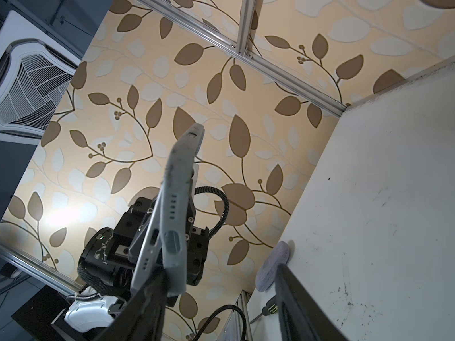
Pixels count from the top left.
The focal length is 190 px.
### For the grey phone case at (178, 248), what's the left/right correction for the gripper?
It's 0.7 inches left.

